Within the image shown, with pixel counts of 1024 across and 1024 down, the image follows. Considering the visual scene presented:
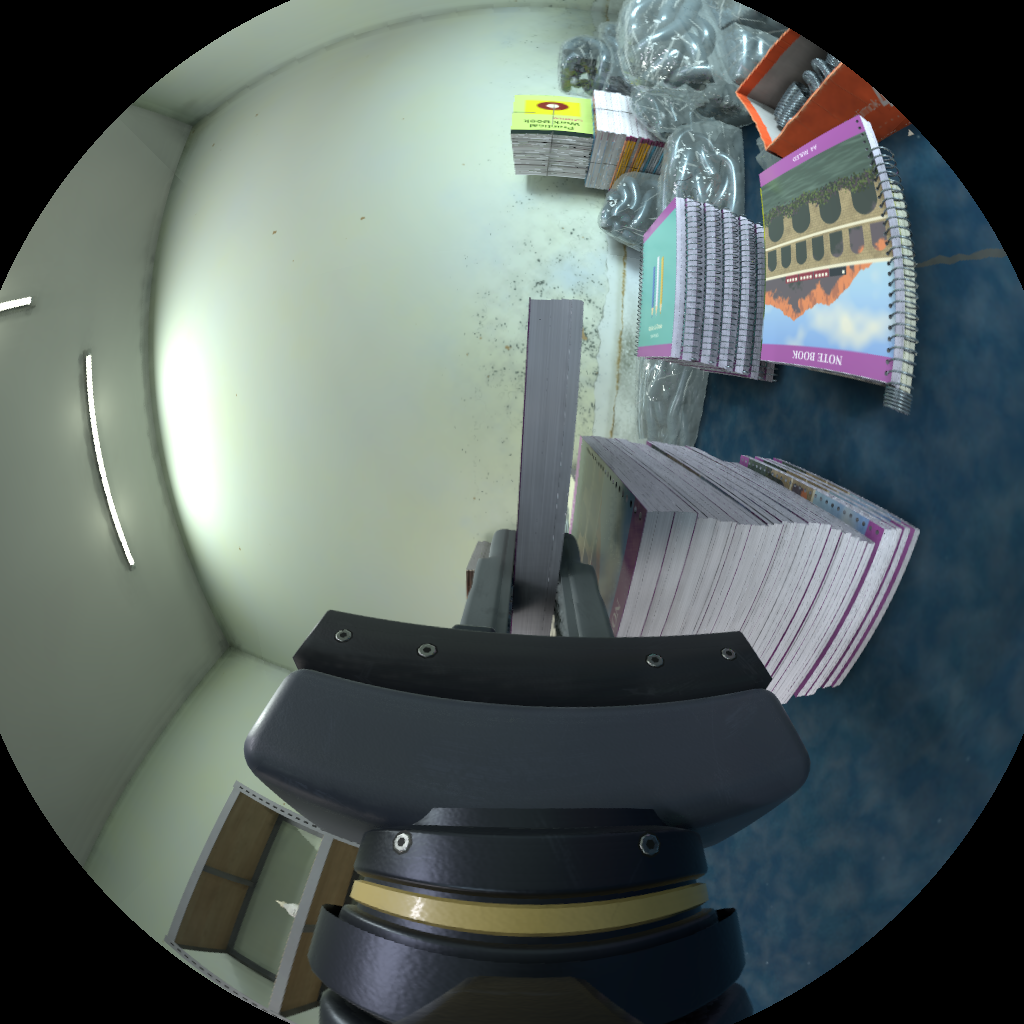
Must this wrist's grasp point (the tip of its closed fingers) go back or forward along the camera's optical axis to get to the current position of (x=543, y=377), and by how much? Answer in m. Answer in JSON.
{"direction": "back", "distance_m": 0.066}

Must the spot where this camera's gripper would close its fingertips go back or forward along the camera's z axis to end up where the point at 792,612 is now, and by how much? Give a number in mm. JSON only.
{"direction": "forward", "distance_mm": 47}

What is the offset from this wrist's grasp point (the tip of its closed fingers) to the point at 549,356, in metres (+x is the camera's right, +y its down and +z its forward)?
(0.001, -0.065, -0.069)

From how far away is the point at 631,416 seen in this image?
100.0 centimetres

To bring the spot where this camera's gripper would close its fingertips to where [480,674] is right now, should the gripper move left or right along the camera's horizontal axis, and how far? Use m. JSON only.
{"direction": "left", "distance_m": 0.017}

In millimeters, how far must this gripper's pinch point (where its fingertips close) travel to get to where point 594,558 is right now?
135

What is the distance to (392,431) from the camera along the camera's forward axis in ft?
3.543

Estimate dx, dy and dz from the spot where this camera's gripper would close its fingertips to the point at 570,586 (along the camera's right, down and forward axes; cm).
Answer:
(1.0, 0.8, -4.6)

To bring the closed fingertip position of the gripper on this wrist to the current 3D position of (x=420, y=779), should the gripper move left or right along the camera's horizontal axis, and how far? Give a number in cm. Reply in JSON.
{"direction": "left", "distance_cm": 2.5}

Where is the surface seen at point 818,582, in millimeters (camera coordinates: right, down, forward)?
(259, 60, 196)

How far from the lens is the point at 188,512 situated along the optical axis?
132.9 cm

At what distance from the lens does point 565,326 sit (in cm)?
9.0

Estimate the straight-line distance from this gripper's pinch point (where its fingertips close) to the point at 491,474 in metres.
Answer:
0.969

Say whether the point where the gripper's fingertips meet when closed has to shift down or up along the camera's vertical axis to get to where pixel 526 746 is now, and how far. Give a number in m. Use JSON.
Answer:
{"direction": "down", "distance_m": 0.021}

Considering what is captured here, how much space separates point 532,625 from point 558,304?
4.63 inches

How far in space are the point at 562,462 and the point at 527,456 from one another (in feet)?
0.037

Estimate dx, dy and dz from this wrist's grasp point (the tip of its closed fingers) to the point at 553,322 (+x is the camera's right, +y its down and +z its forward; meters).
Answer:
(0.002, -0.075, -0.073)

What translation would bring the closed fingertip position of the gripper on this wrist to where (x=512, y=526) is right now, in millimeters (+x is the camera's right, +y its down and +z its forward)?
(-9, 33, 1028)

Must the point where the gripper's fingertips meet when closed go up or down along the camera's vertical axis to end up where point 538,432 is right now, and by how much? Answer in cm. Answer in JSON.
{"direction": "up", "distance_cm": 4.3}
